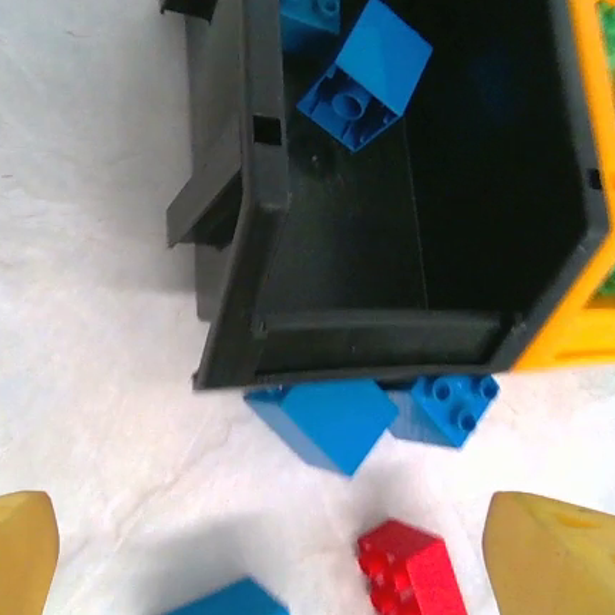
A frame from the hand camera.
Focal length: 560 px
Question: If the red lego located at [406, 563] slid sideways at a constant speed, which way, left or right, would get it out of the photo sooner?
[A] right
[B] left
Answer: [A] right

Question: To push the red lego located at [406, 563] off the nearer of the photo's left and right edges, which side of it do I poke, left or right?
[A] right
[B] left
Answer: [B] left

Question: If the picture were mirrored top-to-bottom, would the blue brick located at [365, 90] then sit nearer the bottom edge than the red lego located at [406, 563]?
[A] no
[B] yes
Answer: [B] yes

